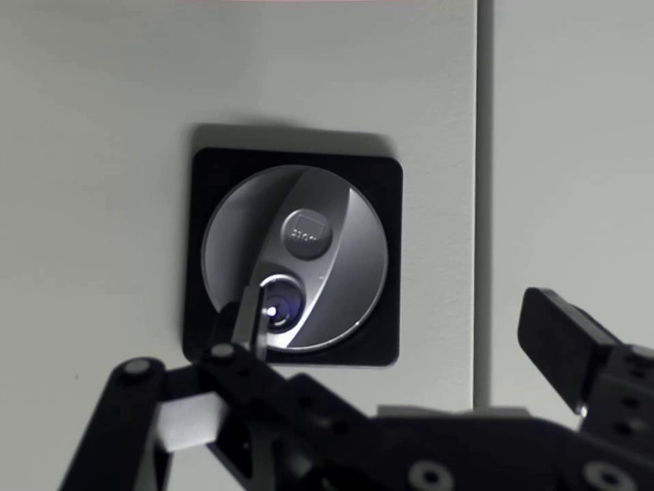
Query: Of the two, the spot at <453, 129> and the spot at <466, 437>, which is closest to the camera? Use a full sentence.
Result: Between the spot at <453, 129> and the spot at <466, 437>, the one more in the foreground is the spot at <466, 437>.
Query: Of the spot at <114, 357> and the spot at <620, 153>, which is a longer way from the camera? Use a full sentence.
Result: Of the pair the spot at <114, 357> and the spot at <620, 153>, the one farther out is the spot at <620, 153>.
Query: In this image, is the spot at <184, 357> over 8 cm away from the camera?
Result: yep
